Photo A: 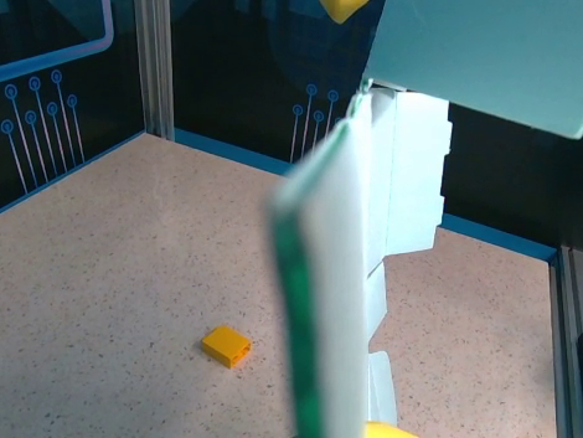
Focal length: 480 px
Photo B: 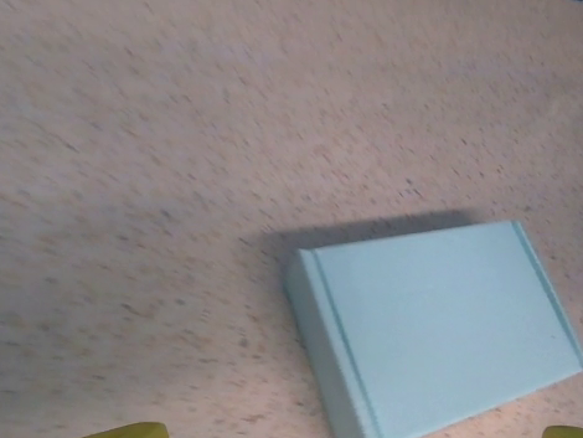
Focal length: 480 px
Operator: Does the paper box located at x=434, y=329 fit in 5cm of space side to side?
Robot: No
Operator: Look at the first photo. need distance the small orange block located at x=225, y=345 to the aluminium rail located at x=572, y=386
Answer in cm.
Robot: It's about 38.5cm.
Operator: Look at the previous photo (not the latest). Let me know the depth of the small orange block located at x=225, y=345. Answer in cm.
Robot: The depth is 48.7cm.
